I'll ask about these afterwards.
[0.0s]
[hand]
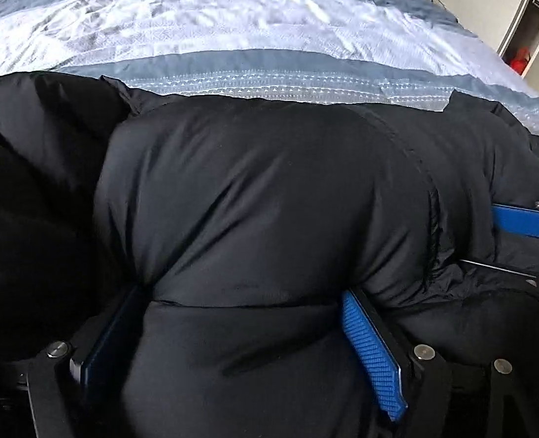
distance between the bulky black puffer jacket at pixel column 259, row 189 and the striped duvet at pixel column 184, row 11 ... 38.5 cm.
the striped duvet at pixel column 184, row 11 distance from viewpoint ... 33.6 cm.
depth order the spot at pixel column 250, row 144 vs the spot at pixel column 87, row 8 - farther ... The spot at pixel column 87, row 8.
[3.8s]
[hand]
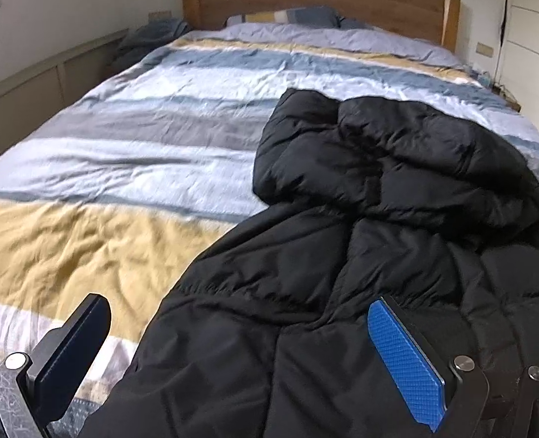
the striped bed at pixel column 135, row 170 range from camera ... 44.4 cm.
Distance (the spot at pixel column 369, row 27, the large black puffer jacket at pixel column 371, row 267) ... 185.1 cm.
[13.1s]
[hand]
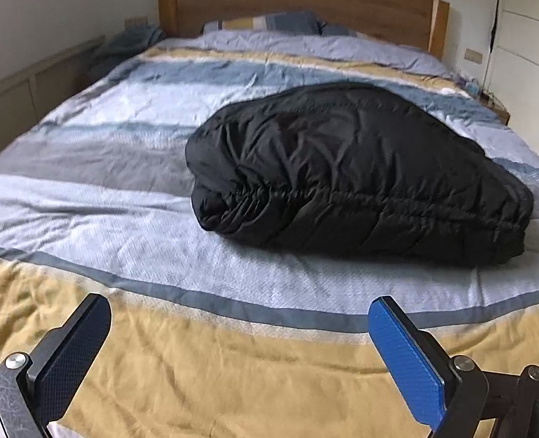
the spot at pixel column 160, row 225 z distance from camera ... 39.6 cm.
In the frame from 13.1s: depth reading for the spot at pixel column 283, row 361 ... 27.6 cm.
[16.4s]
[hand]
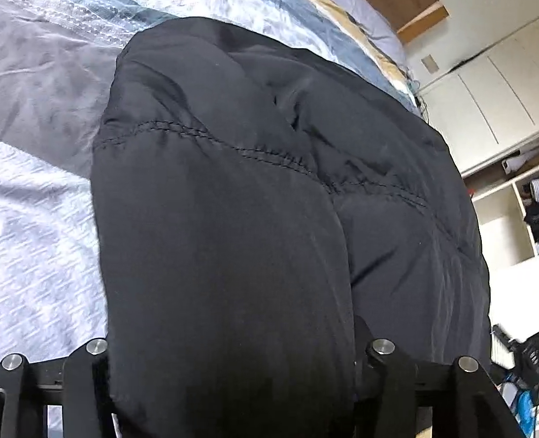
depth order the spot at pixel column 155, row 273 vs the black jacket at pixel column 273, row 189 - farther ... The black jacket at pixel column 273, row 189.
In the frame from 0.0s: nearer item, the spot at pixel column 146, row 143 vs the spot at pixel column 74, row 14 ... The spot at pixel column 146, row 143.
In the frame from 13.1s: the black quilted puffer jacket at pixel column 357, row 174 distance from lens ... 32.7 cm.
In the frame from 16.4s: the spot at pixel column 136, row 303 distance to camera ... 8.7 cm.
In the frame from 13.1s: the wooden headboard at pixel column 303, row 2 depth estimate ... 147.0 cm.
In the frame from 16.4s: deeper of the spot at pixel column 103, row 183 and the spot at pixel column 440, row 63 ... The spot at pixel column 440, row 63.
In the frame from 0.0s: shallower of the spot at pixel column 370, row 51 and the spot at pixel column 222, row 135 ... The spot at pixel column 222, row 135.
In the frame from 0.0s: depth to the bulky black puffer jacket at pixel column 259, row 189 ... 9.2 cm.
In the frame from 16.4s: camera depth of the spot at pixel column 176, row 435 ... 6.5 cm.
